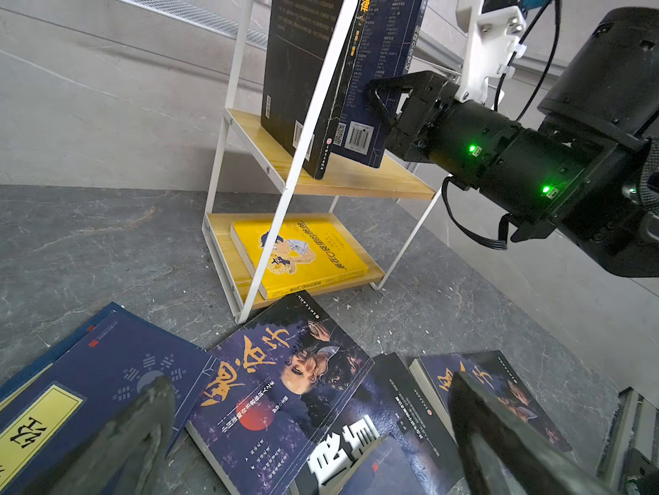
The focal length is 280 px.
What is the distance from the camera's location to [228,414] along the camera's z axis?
0.892 feet

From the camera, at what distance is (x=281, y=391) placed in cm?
30.7

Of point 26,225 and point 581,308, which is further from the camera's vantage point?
point 581,308

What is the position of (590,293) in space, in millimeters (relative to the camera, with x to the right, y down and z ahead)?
(607, 99, 692)

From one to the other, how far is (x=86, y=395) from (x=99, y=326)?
66 millimetres

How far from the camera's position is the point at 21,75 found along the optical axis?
0.346 meters

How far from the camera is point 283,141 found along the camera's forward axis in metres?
0.340

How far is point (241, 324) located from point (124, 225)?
0.826 feet

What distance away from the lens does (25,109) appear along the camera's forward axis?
367 mm

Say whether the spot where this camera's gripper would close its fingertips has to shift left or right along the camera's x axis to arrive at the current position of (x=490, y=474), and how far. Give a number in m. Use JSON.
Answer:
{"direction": "right", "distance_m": 0.049}

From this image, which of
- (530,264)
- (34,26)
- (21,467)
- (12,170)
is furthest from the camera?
(530,264)

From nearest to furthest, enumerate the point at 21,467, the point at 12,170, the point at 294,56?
the point at 21,467 → the point at 294,56 → the point at 12,170

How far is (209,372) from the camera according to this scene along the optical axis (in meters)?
0.282

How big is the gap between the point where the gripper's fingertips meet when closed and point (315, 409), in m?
0.239

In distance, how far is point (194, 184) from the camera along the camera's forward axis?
0.573 metres

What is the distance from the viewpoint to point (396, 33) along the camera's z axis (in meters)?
0.253

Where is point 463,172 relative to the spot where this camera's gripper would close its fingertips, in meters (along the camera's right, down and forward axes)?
(0.118, -0.107, 0.143)

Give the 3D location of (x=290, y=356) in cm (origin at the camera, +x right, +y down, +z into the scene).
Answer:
(-4.9, 12.5, 34.3)

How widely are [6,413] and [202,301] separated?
0.645 feet

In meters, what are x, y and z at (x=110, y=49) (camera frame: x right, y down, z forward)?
(-0.330, -0.278, 0.384)

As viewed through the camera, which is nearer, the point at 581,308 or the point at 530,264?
the point at 581,308

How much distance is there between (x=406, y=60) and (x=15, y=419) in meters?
0.443

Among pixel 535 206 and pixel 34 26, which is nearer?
pixel 535 206

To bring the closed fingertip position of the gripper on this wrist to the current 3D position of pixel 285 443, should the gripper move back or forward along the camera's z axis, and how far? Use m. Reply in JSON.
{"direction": "forward", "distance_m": 0.172}

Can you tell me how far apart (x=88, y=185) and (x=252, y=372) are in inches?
17.45

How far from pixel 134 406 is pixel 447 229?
3.174ft

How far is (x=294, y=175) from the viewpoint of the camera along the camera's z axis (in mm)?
265
